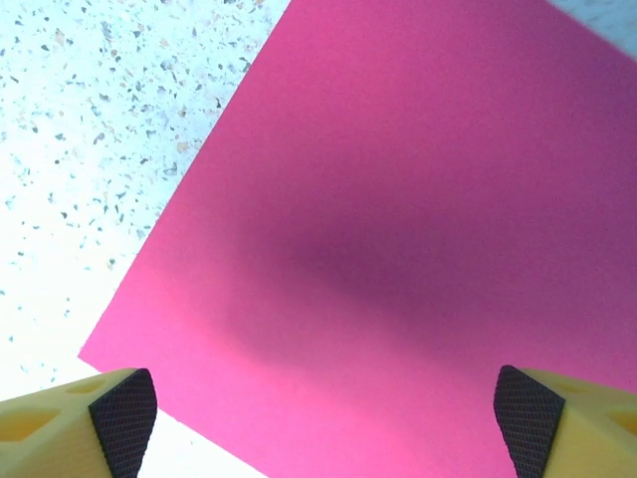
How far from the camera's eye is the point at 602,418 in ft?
0.214

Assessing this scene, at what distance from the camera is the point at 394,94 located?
0.128 metres

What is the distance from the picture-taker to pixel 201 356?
0.138 metres

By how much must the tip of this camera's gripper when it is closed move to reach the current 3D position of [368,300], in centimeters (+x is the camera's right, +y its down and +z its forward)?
(1.5, -1.5, 4.2)

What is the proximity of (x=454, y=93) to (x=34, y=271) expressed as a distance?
0.158m

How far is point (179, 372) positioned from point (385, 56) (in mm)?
129

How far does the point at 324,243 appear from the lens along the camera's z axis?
0.133 m

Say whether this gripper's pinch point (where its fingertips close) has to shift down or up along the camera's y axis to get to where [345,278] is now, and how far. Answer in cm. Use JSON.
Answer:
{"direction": "up", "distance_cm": 2.2}

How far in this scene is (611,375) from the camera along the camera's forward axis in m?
0.135

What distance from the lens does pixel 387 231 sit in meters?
0.133

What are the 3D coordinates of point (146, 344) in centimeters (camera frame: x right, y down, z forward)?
(-6.1, 3.6, 13.7)

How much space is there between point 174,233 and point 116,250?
22 mm

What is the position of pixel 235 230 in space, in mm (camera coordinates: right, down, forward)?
(-29, -4, 134)

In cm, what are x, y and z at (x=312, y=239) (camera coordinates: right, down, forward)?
(-0.3, -0.1, 13.3)

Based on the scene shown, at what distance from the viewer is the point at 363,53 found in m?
0.127

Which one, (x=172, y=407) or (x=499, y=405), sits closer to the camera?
(x=499, y=405)

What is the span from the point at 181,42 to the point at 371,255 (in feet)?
0.315

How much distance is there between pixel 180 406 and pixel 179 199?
0.242 ft

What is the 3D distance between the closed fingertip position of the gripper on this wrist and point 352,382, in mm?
48

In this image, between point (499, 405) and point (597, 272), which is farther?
point (597, 272)

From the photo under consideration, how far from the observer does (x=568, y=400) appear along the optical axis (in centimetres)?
7.0

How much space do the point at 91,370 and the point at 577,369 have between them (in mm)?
173

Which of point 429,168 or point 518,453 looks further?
point 429,168

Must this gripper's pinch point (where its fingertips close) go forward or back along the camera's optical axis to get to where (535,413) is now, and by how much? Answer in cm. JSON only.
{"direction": "back", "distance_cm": 1.7}

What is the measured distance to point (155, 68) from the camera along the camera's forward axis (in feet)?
0.428
